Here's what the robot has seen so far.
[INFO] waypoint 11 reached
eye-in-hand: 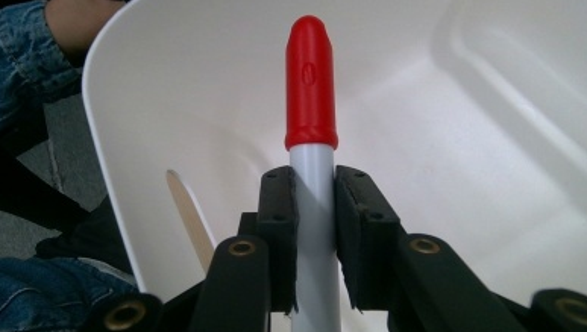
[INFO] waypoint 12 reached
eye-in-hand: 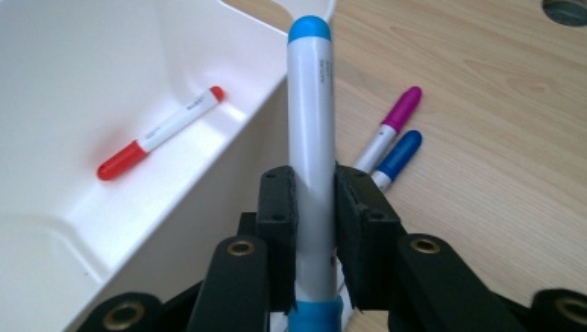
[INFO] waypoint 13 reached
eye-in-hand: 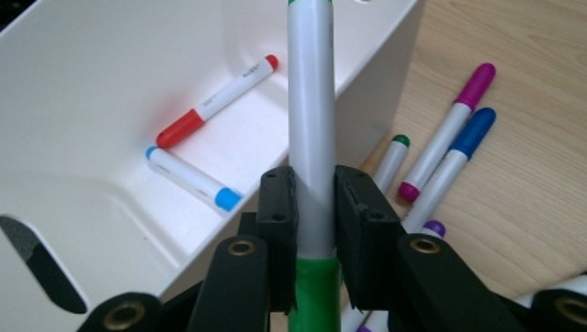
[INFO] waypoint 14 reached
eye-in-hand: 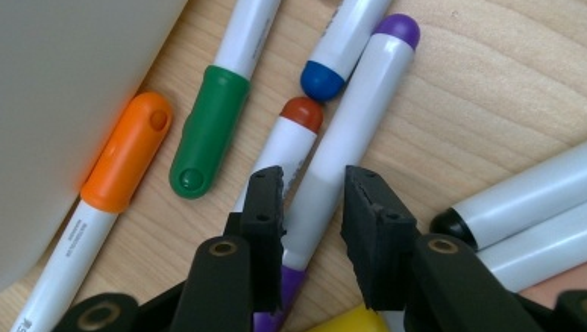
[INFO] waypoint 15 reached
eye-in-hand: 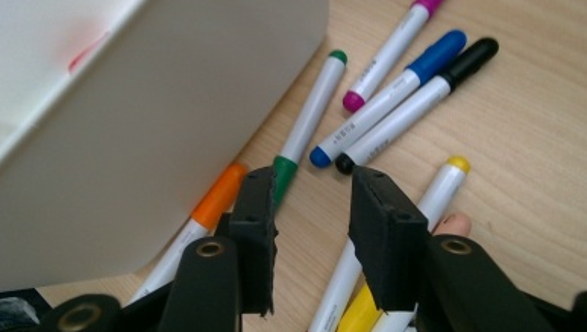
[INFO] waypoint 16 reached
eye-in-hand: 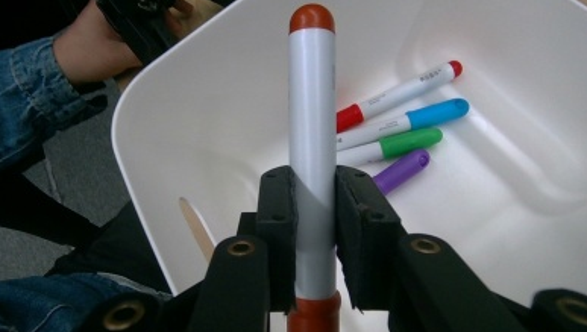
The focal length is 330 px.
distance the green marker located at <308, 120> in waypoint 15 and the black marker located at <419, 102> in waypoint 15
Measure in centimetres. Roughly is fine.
My estimate is 7 centimeters.
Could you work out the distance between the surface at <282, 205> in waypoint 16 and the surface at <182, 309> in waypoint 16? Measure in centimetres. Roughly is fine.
The distance is about 3 centimeters.
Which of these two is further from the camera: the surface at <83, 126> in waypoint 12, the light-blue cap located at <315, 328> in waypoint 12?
Probably the surface at <83, 126> in waypoint 12.
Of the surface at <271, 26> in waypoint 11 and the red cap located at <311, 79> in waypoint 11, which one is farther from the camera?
Probably the surface at <271, 26> in waypoint 11.
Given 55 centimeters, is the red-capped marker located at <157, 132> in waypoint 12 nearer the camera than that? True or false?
true
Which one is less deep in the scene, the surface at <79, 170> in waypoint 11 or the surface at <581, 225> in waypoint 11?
Looks like the surface at <581, 225> in waypoint 11.
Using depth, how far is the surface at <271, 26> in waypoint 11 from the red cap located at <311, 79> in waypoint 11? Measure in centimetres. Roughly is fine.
I'd say 9 centimeters.
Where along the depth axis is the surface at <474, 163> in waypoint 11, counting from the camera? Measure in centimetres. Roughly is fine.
Maybe 22 centimeters.
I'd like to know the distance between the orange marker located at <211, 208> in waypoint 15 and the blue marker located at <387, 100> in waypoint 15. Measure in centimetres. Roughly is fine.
About 14 centimeters, straight-line.
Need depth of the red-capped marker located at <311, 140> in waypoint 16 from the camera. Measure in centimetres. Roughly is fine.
It's 10 centimeters away.
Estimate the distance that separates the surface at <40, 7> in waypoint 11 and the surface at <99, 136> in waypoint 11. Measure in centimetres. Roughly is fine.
Best guess: 21 centimeters.
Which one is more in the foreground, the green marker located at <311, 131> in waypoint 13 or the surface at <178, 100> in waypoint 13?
The green marker located at <311, 131> in waypoint 13.
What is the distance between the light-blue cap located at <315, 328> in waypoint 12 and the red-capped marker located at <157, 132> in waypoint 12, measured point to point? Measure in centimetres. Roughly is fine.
Close to 25 centimeters.
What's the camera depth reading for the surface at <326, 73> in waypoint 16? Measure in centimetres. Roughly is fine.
10 centimeters.
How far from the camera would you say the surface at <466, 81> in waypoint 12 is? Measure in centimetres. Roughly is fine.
29 centimeters.
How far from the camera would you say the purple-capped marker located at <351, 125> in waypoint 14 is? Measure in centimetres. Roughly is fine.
Roughly 11 centimeters from the viewpoint.
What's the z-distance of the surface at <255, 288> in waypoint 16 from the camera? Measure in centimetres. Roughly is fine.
Approximately 6 centimeters.
